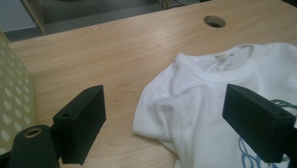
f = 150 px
The sleeve at (x=164, y=108) is at a depth of 0.172 m.
Between the spot at (x=157, y=14) and the basket wall at (x=14, y=101), the lens is nearest to the basket wall at (x=14, y=101).
Subtracting the depth of the collar at (x=220, y=67) from that of the table at (x=214, y=21) gives 0.113 m.
The camera sees the spot at (x=190, y=9) at a depth of 0.360 m.
The camera sees the spot at (x=74, y=41) at a depth of 0.275 m.
From the lens, the spot at (x=204, y=85) is about 0.215 m away.
Given the spot at (x=23, y=59) and the spot at (x=61, y=8), the farther one from the lens is the spot at (x=61, y=8).
